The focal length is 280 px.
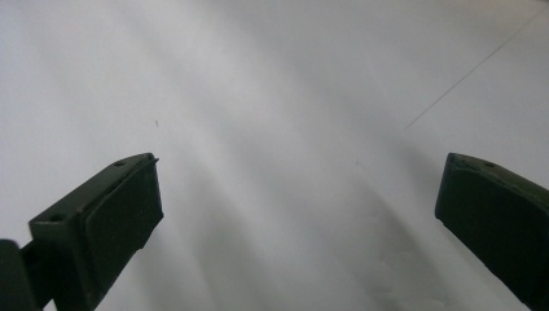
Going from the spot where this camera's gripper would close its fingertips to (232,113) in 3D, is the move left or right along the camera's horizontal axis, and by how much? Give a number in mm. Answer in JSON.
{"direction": "left", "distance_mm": 29}

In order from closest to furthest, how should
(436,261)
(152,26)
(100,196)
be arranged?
(100,196) < (436,261) < (152,26)

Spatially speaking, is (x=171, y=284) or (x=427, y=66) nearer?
(x=171, y=284)

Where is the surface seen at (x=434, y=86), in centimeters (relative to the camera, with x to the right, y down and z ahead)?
(7.8, -3.4, 13.6)

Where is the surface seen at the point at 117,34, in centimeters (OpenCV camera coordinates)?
(-9.2, -7.1, 16.3)

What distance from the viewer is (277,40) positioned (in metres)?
0.155

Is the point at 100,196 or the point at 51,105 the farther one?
the point at 51,105

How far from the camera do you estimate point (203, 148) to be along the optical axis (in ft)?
0.420

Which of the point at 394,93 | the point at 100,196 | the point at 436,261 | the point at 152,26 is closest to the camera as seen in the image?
the point at 100,196

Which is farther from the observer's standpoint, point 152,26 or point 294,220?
point 152,26

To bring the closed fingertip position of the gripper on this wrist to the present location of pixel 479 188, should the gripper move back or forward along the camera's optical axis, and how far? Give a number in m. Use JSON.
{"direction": "back", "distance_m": 0.040}

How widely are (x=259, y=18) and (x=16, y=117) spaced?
0.449 feet

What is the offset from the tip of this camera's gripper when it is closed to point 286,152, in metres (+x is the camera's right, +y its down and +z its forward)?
(-0.003, -0.008, 0.013)

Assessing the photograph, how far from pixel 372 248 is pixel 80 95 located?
15.7 centimetres

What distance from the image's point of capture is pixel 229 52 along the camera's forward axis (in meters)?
0.153

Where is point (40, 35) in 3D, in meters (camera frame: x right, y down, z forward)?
(-0.138, -0.071, 0.166)

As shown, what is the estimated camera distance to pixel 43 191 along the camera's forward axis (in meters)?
0.122

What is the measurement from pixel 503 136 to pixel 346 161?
0.070m

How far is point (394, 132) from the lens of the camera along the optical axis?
0.416 feet

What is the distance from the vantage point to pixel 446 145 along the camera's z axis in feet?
0.402

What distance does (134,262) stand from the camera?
10.8cm

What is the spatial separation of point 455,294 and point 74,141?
17.1 centimetres

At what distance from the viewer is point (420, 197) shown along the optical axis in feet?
0.373

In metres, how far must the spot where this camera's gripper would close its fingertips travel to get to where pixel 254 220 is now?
0.026

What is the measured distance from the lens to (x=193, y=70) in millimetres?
149

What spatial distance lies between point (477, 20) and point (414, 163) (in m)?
0.099

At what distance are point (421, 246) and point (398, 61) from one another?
0.092 meters
